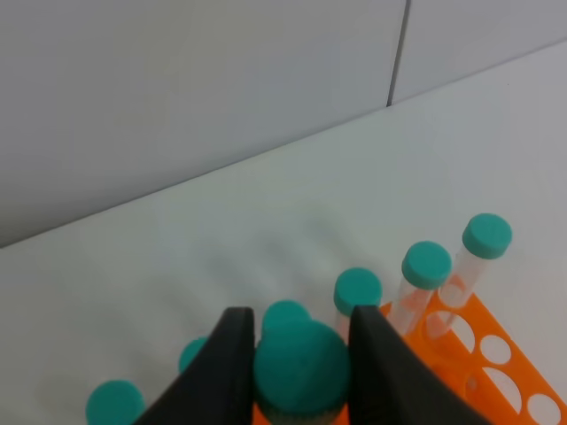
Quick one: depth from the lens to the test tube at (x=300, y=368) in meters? About 0.106 metres from the camera.
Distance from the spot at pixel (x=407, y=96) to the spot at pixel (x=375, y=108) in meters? approx 0.038 metres
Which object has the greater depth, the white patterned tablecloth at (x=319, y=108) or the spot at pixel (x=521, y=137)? I don't see a white patterned tablecloth.
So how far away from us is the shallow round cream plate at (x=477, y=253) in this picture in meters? This photo doesn't show any shallow round cream plate.
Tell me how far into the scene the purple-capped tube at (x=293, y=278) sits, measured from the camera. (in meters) This photo doesn't show any purple-capped tube.
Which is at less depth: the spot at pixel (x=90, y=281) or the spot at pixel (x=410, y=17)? The spot at pixel (x=90, y=281) sits closer.
